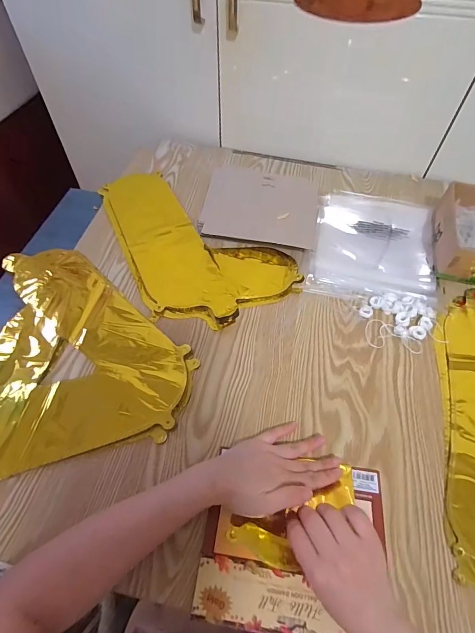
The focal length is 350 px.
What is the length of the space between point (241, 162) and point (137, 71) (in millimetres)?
502

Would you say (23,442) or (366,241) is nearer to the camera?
(23,442)

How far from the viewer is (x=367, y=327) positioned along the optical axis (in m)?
0.535

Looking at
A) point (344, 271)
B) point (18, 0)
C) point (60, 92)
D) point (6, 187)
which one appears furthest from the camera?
point (6, 187)

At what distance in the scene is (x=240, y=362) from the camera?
0.497m

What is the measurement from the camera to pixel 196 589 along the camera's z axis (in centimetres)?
34.7

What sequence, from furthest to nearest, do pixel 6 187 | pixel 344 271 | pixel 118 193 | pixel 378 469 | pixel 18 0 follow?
pixel 6 187 > pixel 18 0 > pixel 118 193 > pixel 344 271 > pixel 378 469

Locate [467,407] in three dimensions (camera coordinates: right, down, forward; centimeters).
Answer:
(31.1, 12.3, 46.8)

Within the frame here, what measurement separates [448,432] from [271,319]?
0.279 meters

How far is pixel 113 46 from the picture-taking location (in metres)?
0.925

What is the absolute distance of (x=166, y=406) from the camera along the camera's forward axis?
0.446 meters

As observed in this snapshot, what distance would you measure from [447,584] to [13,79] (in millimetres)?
1423

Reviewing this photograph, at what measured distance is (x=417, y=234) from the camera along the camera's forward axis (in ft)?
2.103

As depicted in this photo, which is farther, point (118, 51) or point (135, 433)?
point (118, 51)

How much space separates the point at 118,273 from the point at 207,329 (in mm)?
190

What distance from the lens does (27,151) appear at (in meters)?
1.064

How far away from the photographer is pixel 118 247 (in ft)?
2.030

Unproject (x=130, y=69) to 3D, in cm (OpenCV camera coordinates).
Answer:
(-30.2, -69.6, 97.4)

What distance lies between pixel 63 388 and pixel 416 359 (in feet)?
1.646

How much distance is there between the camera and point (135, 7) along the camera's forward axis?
0.895m

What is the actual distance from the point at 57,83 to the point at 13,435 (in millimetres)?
905

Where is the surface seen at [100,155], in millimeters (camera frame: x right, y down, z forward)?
(-422, -497, 1065)

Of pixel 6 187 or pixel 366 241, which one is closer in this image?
pixel 366 241
